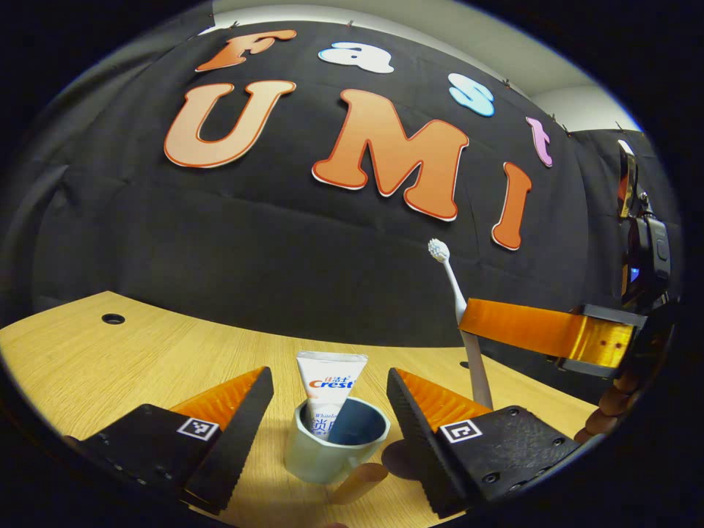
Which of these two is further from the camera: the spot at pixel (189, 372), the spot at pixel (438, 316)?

The spot at pixel (438, 316)

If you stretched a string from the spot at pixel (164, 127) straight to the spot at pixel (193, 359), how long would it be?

62.8 centimetres

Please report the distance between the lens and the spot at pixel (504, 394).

38.3 centimetres

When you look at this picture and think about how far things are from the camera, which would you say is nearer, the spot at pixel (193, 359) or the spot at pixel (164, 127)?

The spot at pixel (193, 359)

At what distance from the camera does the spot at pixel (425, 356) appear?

59.9 centimetres

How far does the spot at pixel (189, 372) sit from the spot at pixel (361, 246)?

46.2 centimetres

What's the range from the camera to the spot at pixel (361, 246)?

55.2 centimetres

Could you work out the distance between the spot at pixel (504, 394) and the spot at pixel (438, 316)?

34.1 centimetres

